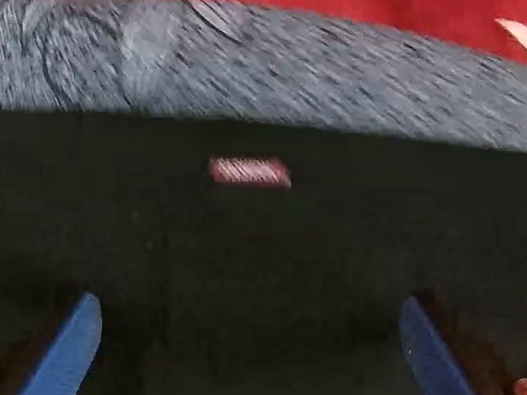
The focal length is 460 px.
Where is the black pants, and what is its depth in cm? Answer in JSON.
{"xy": [215, 260], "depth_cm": 13.2}
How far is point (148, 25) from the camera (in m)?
0.136
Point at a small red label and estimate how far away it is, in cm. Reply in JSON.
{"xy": [251, 172], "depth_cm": 14.0}
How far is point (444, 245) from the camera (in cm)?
14.3
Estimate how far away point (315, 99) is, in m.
0.144
